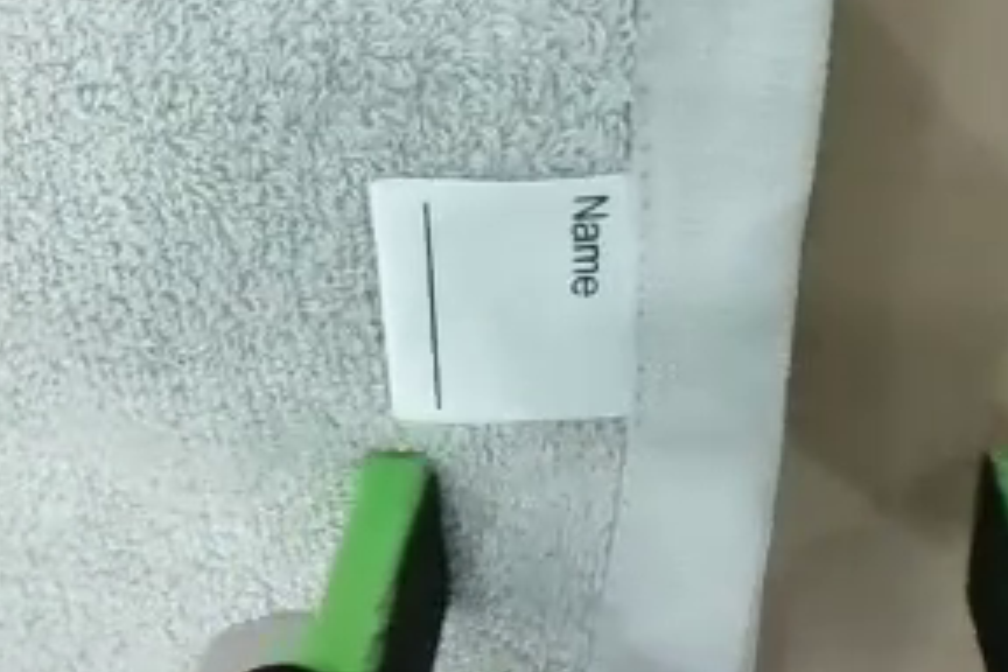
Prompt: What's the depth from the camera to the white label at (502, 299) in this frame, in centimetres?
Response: 13 centimetres

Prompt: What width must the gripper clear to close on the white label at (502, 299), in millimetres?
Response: 27 millimetres

